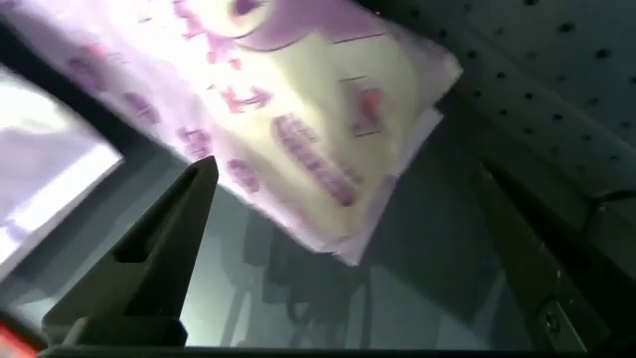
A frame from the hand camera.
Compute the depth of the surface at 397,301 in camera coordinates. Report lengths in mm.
206 millimeters.
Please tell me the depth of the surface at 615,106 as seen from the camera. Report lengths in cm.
19.6 centimeters.
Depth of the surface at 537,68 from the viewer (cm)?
20.3 centimeters.
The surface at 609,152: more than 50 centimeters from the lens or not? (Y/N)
N.
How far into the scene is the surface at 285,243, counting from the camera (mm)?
200 millimeters.
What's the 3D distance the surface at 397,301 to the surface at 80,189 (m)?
0.185 meters.
